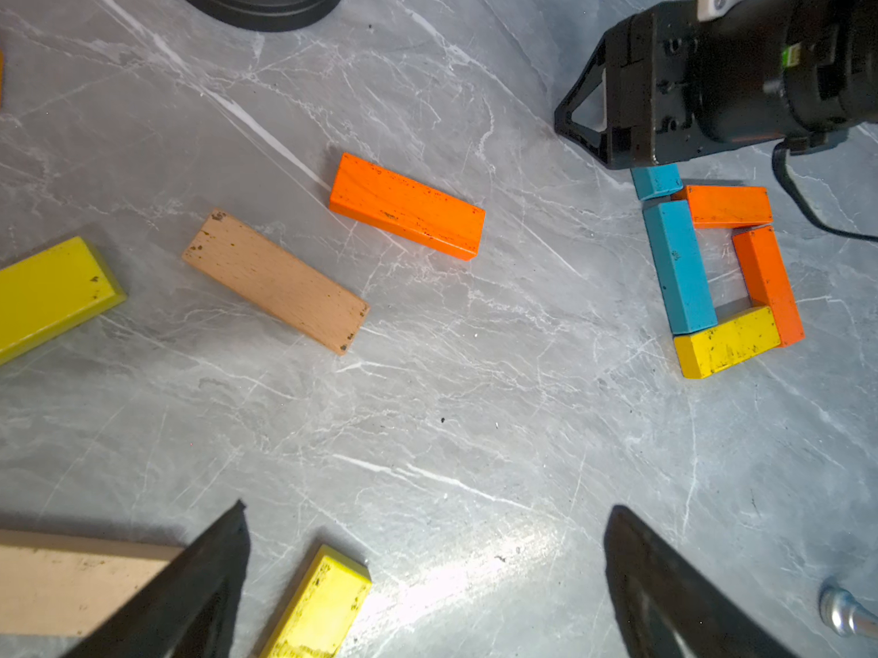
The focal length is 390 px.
In the gripper frame, what is the left/right and up/down move toward the tan block at 276,282, in centimetres? Return JSON. Positive means left and up.
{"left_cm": 7.6, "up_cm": 1.3}
Side offset from my fingertips to the orange block at 407,205, in centimetres? Return JSON. Count left as positive.
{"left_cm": 1.3}
What is the depth gap between the gripper fingertips and the tan block at 276,282, along the approach direction only, in centimetres? Return JSON.
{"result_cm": 11.6}
How far is the orange block at 407,205 displaced vertically from the end effector's aim, in the end effector frame, in centimetres? Return JSON. Count up as positive.
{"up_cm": 3.9}
How far forward must the end effector still travel before its fingertips draw even with the orange block at 407,205, in centimetres? Return JSON.
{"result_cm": 15.7}
